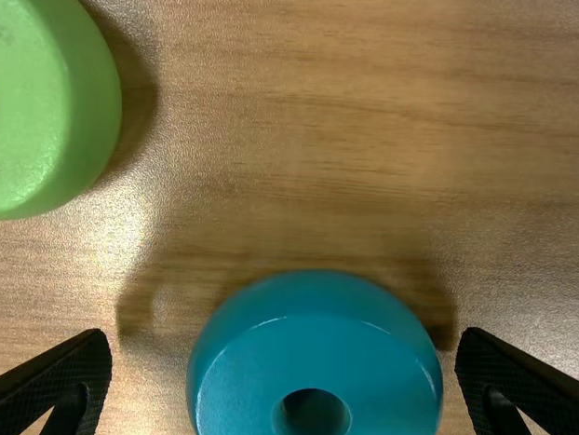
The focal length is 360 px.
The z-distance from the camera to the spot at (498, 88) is 0.081 m.
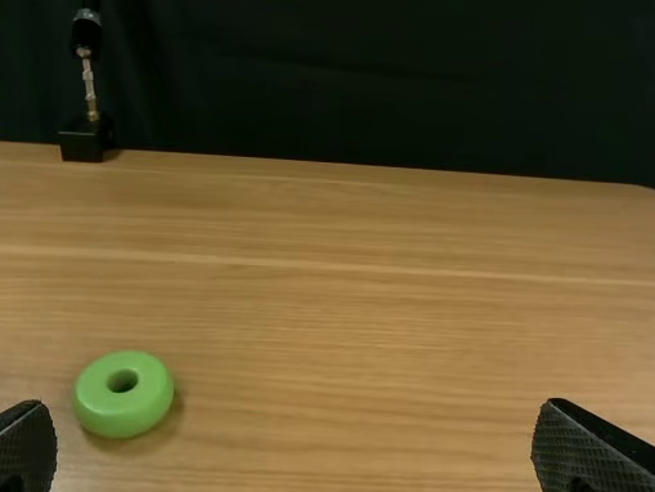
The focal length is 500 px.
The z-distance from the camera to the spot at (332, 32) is 0.636 m.
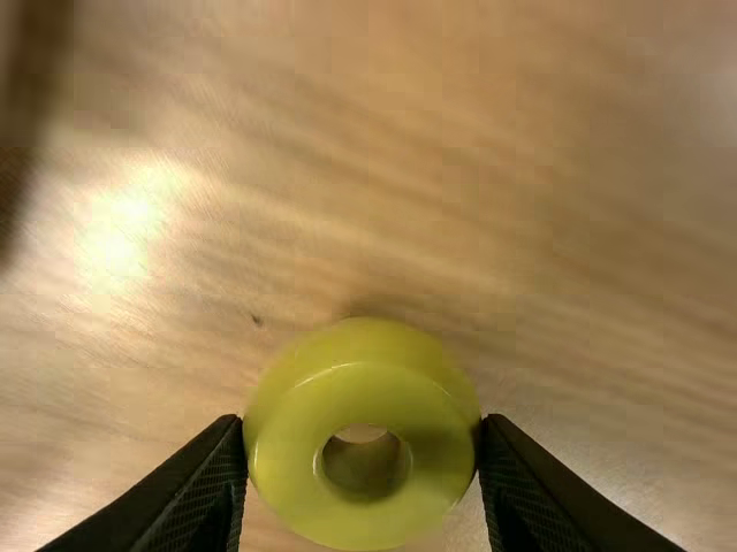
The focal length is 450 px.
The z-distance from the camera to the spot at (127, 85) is 0.104 m.
